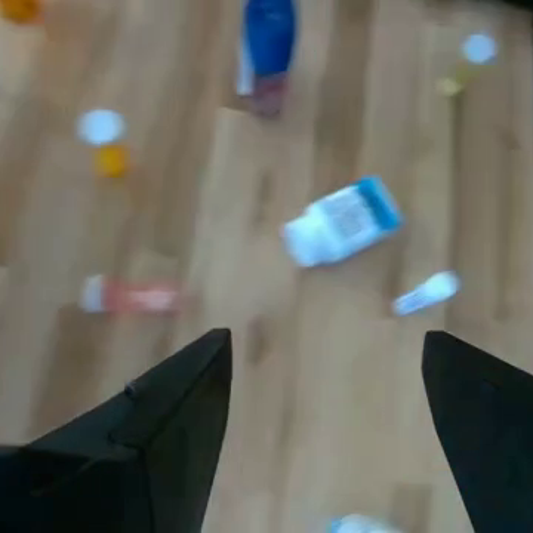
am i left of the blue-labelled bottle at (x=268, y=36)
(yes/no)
no
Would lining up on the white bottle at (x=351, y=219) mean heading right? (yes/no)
yes
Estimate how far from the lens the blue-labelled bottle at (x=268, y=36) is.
about 35.4 centimeters
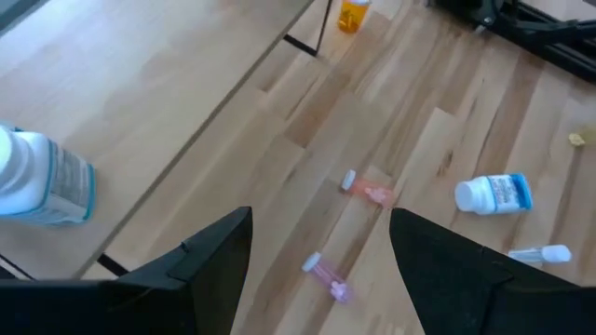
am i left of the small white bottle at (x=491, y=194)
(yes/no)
yes
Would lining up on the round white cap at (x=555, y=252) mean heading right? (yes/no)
yes
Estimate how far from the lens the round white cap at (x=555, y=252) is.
about 33.9 centimeters
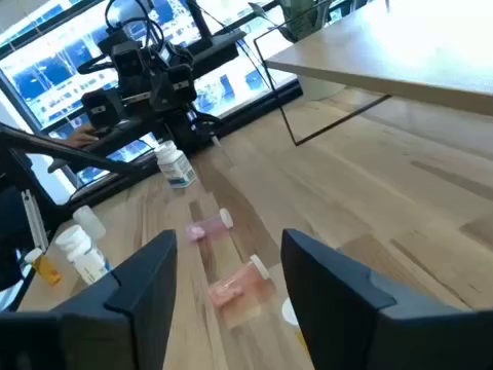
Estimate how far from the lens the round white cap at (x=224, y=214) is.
about 43.8 centimeters
